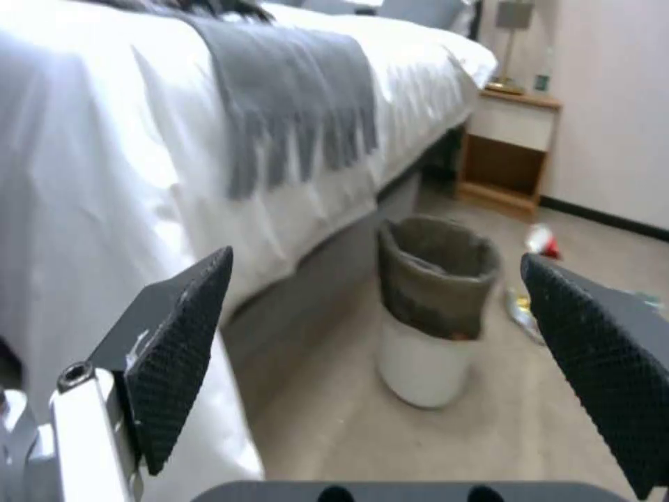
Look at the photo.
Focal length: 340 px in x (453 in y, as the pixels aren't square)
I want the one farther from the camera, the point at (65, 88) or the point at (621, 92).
point at (621, 92)
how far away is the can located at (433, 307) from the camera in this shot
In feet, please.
2.1
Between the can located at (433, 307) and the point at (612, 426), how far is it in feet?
1.9
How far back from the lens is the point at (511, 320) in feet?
3.3
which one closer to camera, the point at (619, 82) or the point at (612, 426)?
point at (612, 426)
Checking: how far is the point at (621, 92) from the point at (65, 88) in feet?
6.9
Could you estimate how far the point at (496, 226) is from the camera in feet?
5.2
